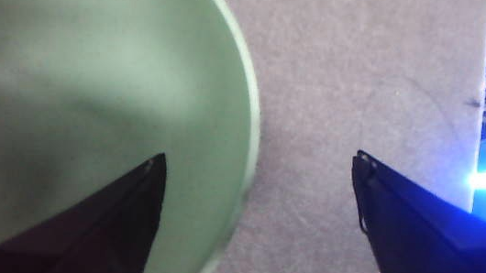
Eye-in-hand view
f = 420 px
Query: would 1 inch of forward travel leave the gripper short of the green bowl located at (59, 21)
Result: yes
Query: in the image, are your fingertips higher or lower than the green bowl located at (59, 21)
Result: lower
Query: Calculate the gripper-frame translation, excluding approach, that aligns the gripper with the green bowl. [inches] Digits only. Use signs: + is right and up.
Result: -3.9, 1.1
